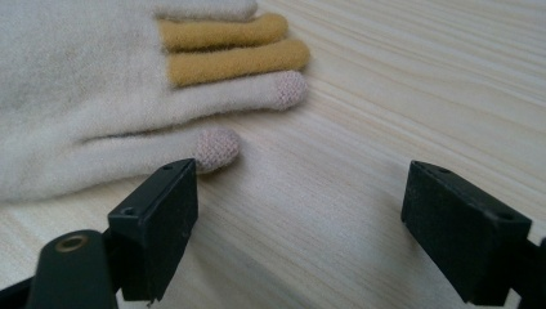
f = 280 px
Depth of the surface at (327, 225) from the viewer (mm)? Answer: 103
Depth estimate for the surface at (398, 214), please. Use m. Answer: 0.105
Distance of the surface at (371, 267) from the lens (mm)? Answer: 96
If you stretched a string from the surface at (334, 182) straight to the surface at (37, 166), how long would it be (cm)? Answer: 11.3
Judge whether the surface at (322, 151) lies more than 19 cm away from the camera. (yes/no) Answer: No.
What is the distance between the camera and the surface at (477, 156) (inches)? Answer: 4.6
